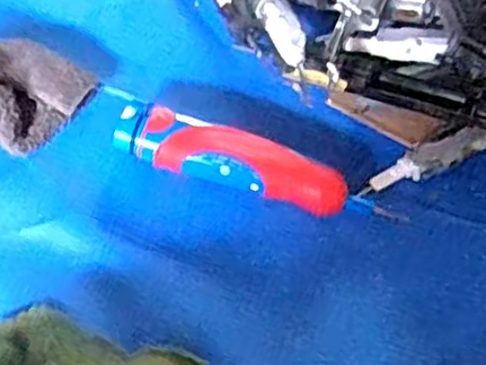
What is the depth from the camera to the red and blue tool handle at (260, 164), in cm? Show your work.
Edge pixels: (114, 130), (377, 209)
True span parallel to the image plane ≈ 15.0 cm
Apparent span = √((377 - 114)² + (209 - 130)²) = 275 px
Focal length ≈ 710 px
Distance = focal length × true span / apparent span = 710 × 15.0 / 275 = 38.7 cm
